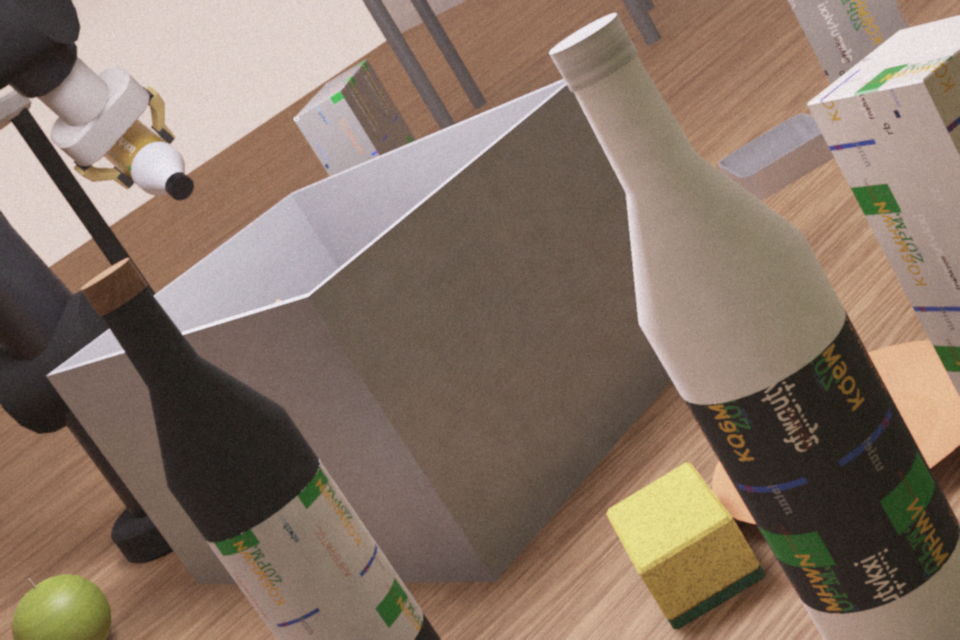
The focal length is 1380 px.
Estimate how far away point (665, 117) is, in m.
0.537
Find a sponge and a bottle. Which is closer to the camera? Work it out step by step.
Sponge: at (685, 545), depth ≈ 70.4 cm
Bottle: at (151, 163), depth ≈ 156.5 cm
Comparison: 70.4 < 156.5
Closer to the camera: sponge
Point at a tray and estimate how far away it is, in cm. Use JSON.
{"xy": [772, 150], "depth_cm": 135.5}
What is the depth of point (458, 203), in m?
0.906
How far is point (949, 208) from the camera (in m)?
0.568
